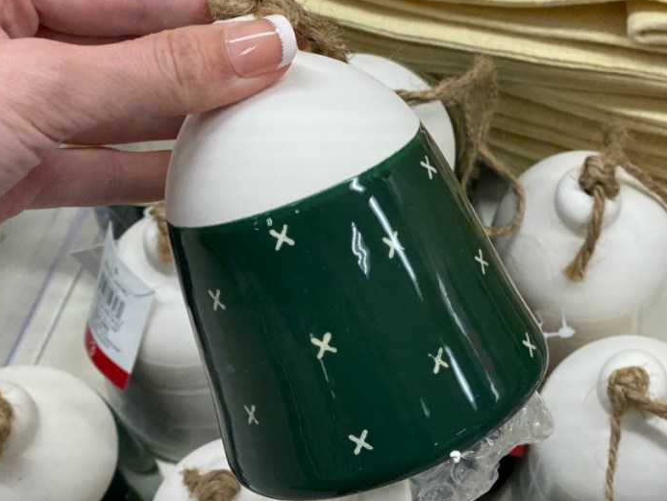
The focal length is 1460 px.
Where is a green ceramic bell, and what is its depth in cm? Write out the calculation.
Position in the image: (339, 288)
Edge pixels: (281, 23), (414, 472)
Size in the image = sqrt((414 - 281)^2 + (472 - 23)^2) = 468 px
True size ≈ 9.9 cm
Distance = focal length * true size / size in the image = 1460 * 9.9 / 468 = 30.9 cm
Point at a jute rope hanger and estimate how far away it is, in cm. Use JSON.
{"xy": [609, 189], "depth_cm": 42.2}
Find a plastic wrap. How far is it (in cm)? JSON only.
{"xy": [436, 478], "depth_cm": 33.0}
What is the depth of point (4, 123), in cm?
32.5
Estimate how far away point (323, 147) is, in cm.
30.3
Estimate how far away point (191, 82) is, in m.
0.309
